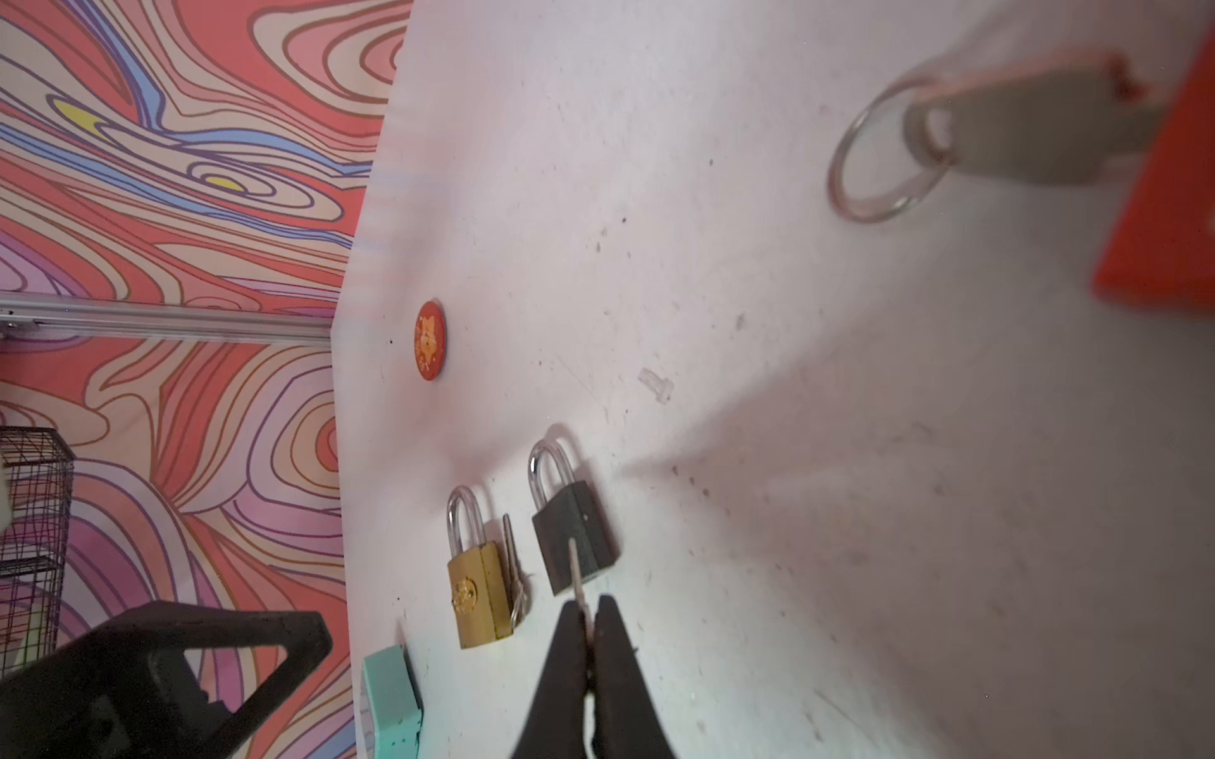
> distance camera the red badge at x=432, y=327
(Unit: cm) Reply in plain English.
Seen from the camera, the red badge at x=432, y=327 lies at a depth of 27.8 centimetres.
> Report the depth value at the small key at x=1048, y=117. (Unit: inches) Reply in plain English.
The z-distance from the camera to the small key at x=1048, y=117 is 2.5 inches.
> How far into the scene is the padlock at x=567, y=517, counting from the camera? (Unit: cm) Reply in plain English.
The distance from the camera to the padlock at x=567, y=517 is 14.7 centimetres.
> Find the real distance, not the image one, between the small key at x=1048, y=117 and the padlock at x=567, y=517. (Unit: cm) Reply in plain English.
The straight-line distance between the small key at x=1048, y=117 and the padlock at x=567, y=517 is 13.9 centimetres.
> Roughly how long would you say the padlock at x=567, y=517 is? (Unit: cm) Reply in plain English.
Measured along its longest side, the padlock at x=567, y=517 is about 5.1 centimetres.
